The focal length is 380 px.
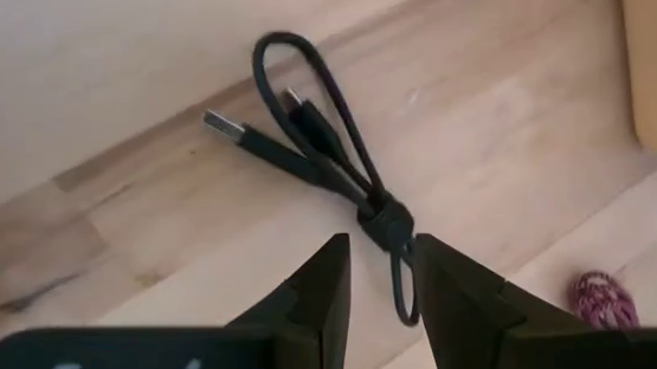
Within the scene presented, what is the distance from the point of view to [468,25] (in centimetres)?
15.5

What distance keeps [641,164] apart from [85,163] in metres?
0.276

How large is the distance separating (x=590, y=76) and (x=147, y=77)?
200 mm

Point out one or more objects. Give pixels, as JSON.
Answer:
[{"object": "USB cable", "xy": [324, 137]}]

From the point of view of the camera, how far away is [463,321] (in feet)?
0.231

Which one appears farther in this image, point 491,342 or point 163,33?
point 163,33

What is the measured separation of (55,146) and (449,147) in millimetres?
142

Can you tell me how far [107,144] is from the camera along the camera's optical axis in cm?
12.1

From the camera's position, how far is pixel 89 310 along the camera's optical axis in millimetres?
130

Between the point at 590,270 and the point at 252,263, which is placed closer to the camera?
the point at 252,263

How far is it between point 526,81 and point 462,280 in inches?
5.32

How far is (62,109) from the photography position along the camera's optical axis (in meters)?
0.115

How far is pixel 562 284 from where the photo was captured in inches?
8.43

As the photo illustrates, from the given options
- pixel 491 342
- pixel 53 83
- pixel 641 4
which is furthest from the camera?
pixel 641 4

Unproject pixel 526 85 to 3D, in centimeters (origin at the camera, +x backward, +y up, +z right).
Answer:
(-17.2, 4.6, 9.2)

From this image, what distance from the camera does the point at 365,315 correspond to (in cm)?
17.0

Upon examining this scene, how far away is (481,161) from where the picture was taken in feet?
0.568

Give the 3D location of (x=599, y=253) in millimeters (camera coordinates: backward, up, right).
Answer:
(-221, -42, 164)
